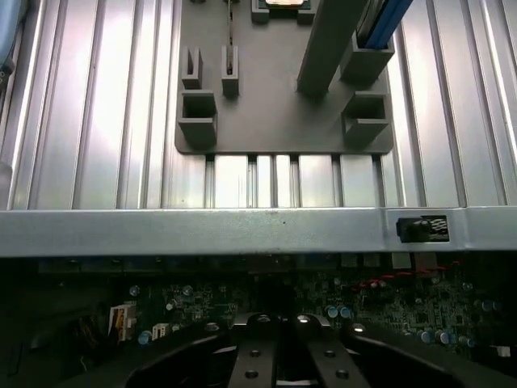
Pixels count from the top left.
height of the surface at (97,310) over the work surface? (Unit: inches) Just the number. 1.6
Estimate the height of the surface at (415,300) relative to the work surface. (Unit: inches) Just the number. 0.7
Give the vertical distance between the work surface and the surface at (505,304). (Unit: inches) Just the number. 0.8
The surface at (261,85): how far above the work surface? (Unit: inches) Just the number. 0.0
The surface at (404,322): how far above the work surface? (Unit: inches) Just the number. 0.7
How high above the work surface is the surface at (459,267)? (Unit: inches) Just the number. 0.7
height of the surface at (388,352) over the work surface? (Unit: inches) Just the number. 7.2
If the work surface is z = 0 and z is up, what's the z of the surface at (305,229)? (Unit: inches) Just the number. 6.6
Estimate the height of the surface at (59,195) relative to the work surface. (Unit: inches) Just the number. 0.0
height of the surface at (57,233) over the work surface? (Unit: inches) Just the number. 6.5
